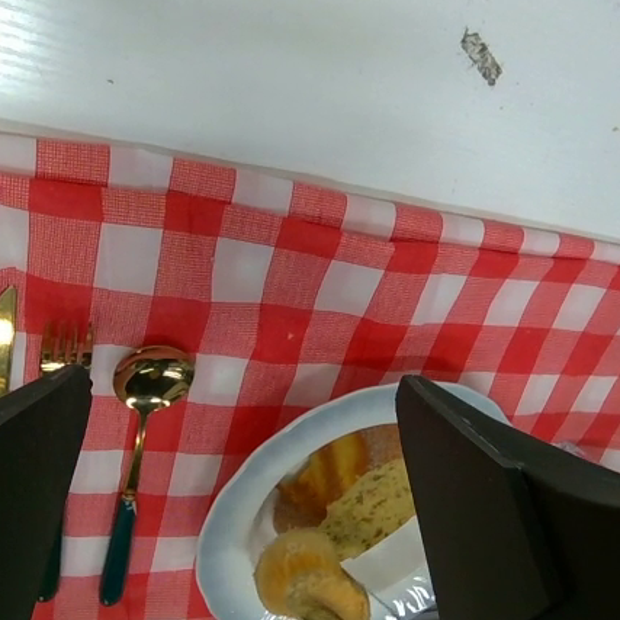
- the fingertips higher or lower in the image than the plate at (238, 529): higher
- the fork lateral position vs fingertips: 9 cm to the left
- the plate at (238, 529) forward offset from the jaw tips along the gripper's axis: 3 cm
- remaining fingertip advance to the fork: 7 cm
